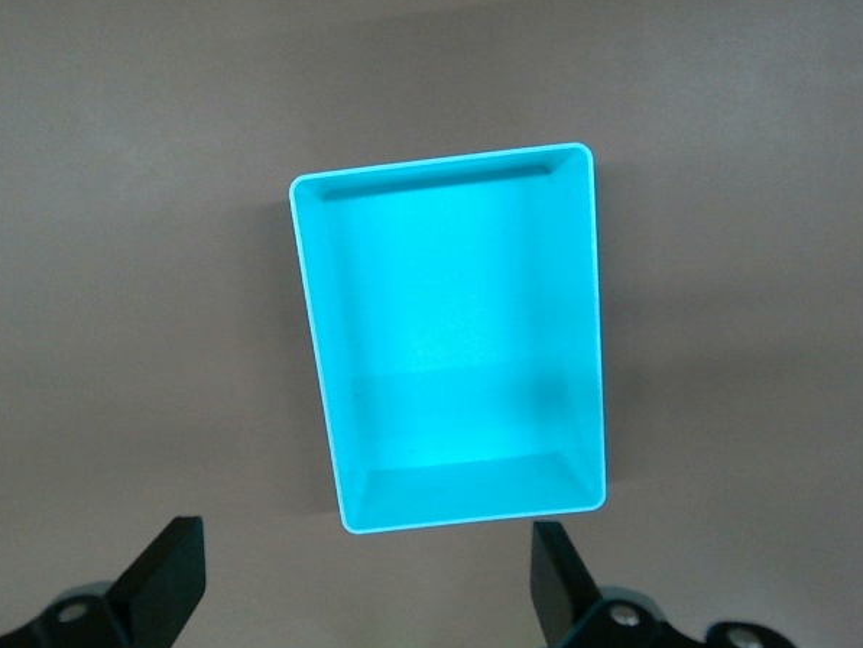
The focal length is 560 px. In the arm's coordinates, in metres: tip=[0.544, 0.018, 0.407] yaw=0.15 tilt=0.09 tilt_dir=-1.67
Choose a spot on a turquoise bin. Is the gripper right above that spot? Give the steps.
Turquoise bin: at (450, 269)
Where the gripper would land: (403, 308)
Error right in the image ≈ 0.046 m
Error up in the image ≈ 0.038 m
Image right, in the arm's axes = (cos(yaw), sin(yaw)) = (cos(0.15), sin(0.15)) = (0.989, 0.149)
Image up, in the arm's axes = (-sin(yaw), cos(yaw)) = (-0.149, 0.989)
Move = error right × image right + error up × image up = 0.046 × (0.989, 0.149) + 0.038 × (-0.149, 0.989) = (0.040, 0.044) m
New position = tip + move = (0.544, 0.018) + (0.040, 0.044) = (0.584, 0.062) m
Length of the move = √(0.040² + 0.044²) = 0.059 m
Lined up (within 0.02 m)? 0.059 ≥ 0.02, so no
